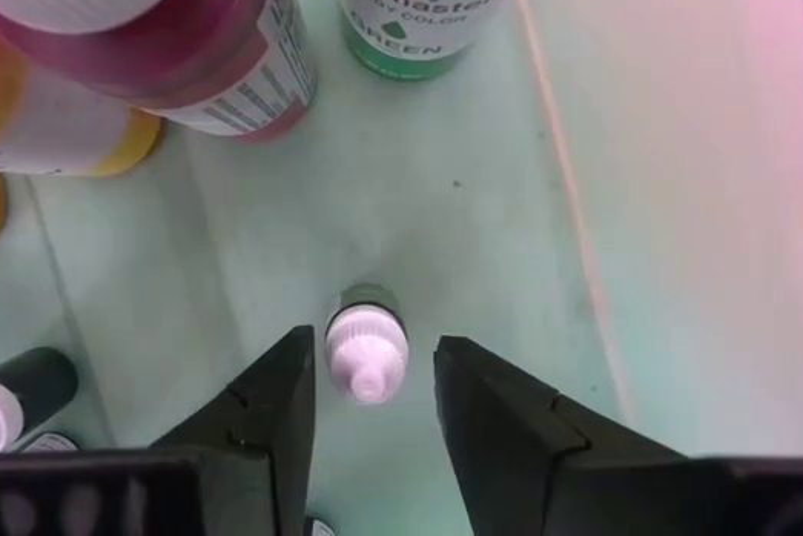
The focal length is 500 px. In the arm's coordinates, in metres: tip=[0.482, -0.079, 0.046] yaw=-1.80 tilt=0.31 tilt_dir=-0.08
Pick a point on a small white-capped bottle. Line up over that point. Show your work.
Small white-capped bottle: pixel (364, 349)
Where the gripper would land: (381, 350)
Error right in the image ≈ -0.004 m
Error up in the image ≈ 0.004 m
Image right, in the arm's axes = (cos(yaw), sin(yaw)) = (cos(-1.80), sin(-1.80)) = (-0.227, -0.974)
Image up, in the arm's axes = (-sin(yaw), cos(yaw)) = (0.974, -0.227)
Move = error right · image right + error up · image up = -0.004 · (-0.227, -0.974) + 0.004 · (0.974, -0.227) = (0.005, 0.003) m
Target = tip + move = (0.482, -0.079) + (0.005, 0.003) = (0.487, -0.076) m
Distance to move = √(0.005² + 0.003²) = 0.006 m
Lined up before moving (within 0.02 m)? 0.006 < 0.02, so yes
